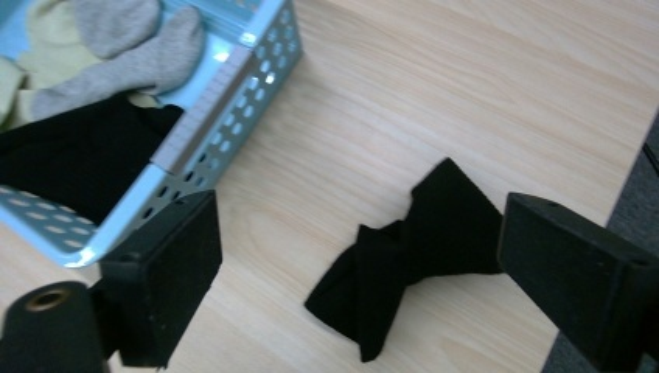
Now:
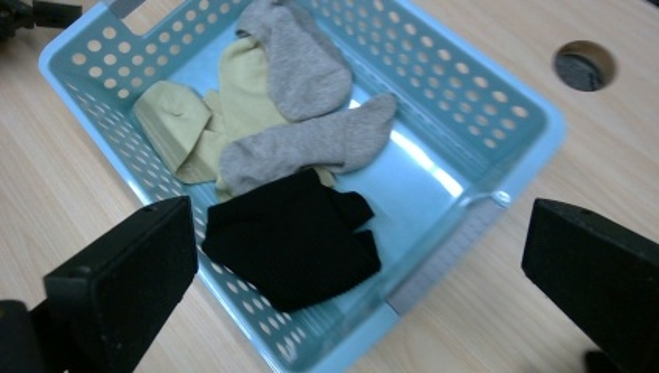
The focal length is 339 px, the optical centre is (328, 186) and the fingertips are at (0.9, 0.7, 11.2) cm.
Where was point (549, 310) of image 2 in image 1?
[375, 162]
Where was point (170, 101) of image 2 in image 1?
out of view
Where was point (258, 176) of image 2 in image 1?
[66, 109]
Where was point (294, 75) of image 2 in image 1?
[102, 16]
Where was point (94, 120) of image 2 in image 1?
out of view
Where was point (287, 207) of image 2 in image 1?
[90, 126]
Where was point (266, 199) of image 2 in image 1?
[63, 122]
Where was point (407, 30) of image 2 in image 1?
out of view
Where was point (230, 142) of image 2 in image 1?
[41, 90]
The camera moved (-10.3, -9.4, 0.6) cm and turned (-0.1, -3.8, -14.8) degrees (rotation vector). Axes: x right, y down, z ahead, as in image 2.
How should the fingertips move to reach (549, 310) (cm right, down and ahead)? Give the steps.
Match in image 1: (375, 162)
Lens distortion: small
With the camera's turn undone = (375, 162) rotated by (0.1, 3.8, 14.8) degrees = (403, 177)
Shift in x = 403 - 549 = -146 px
Pixels from centre = 403 - 328 = 75 px
Depth = (focal length * move right - pixels from centre * move ahead) / shift = (339 * (-10.3) - 75 * 0.6) / (-146) = (-3491.7 - 45) / (-146) = -3536.7 / (-146) = 24.2 cm
Right of the camera: about 15.9 cm
Down from the camera: about 9.0 cm
From the fingertips = (right, down, depth) - fingertips = (15.9, 9.0, 24.2) - (0.9, 0.7, 11.2) = (15.0, 8.3, 13.0) cm
Between the fingers? no
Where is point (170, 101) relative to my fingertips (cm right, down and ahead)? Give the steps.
Match in image 1: out of view, so can't triangulate
Estimated depth: about 30.8 cm
Right of the camera = (x - centre x) * depth / focal length = (170 - 328) * 30.8 / 339 = -14.4 cm
Down from the camera = (y - centre y) * depth / focal length = (101 - 186) * 30.8 / 339 = -7.7 cm
From the fingertips = (right, down, depth) - fingertips = (-14.4, -7.7, 30.8) - (0.9, 0.7, 11.2) = (-15.3, -8.4, 19.6) cm
Between the fingers? no
